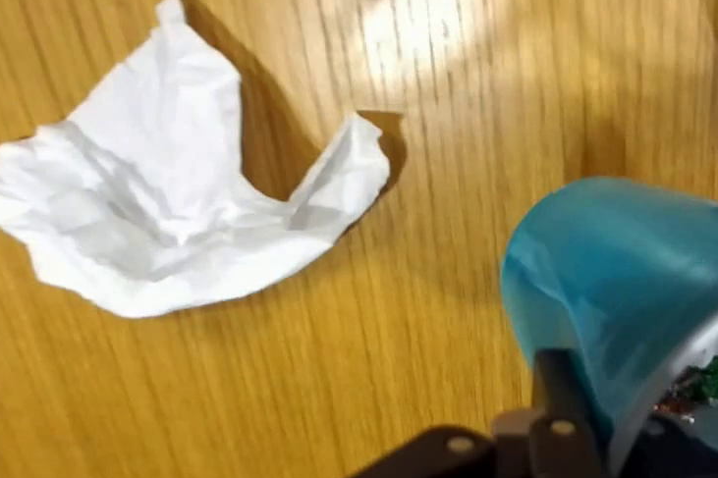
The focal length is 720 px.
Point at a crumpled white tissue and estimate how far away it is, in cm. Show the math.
Position in the image: (172, 199)
Endpoints: (115, 68), (276, 283)
Apparent size = sqrt((276 - 115)^2 + (283 - 68)^2) = 269 px
True size: about 11.9 cm
Depth = focal length * true size / apparent size = 720 * 11.9 / 269 = 31.9 cm
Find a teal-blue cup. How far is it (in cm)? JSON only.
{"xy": [642, 259], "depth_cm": 14.8}
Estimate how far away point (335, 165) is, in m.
0.319
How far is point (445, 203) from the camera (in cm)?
34.5
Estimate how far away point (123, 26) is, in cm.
33.1
